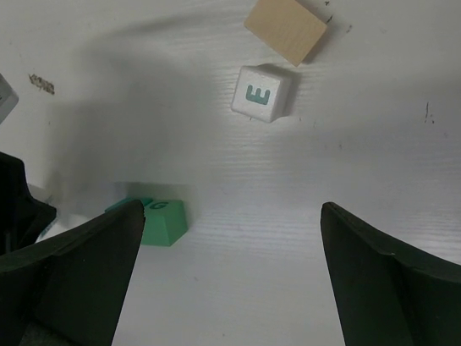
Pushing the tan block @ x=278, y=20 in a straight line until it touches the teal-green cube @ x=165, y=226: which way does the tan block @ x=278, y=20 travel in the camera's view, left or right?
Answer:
left
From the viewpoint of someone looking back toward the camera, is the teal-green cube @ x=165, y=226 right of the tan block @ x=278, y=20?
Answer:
yes
